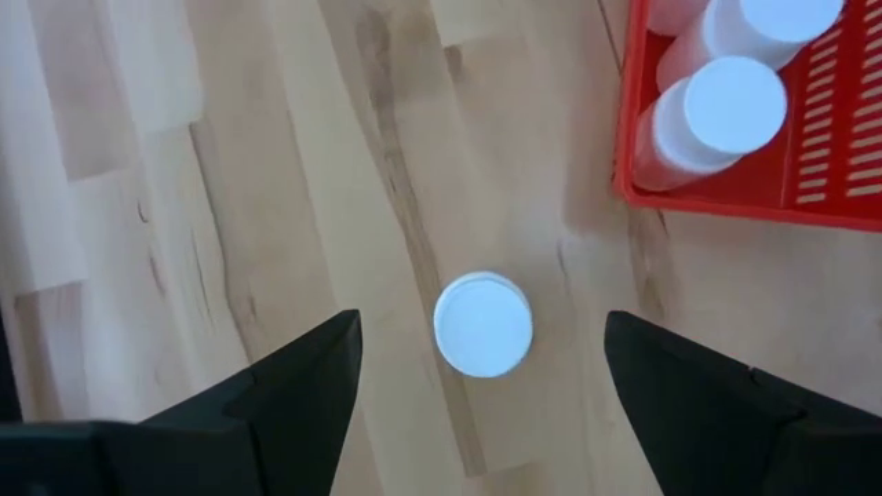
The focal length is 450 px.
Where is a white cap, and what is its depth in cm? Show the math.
Location: (481, 327)
Endpoints: (433, 324), (532, 324)
Size in the image = 532 − 433 = 99 px
True size ≈ 3.6 cm
Depth = focal length × true size / size in the image = 450 × 3.6 / 99 = 16.4 cm
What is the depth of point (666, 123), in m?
0.171
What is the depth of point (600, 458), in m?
0.227
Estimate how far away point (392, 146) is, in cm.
23.8
